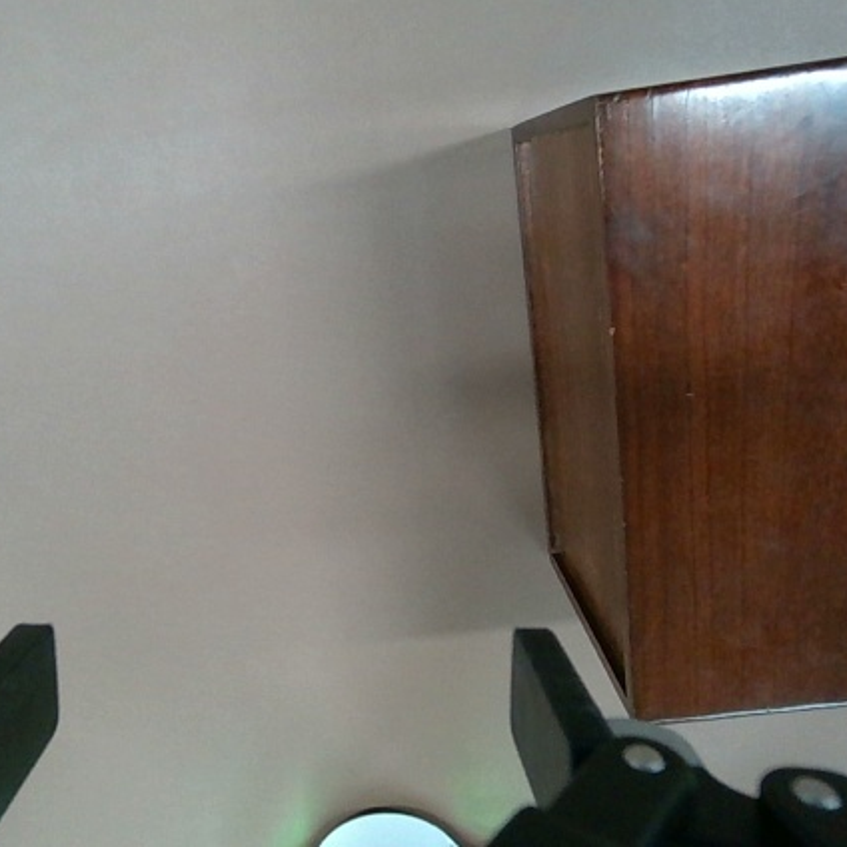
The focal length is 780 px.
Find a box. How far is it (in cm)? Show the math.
Location: (766, 388)
Endpoints: (736, 76), (794, 703)
Size in pixels = sqrt((794 - 736)**2 + (703 - 76)**2) = 630 px
True size ~ 33.6 cm
Distance = focal length * true size / size in pixels = 780 * 33.6 / 630 = 41.6 cm
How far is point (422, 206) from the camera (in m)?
0.582
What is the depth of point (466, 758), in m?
0.689
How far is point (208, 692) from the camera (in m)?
0.685
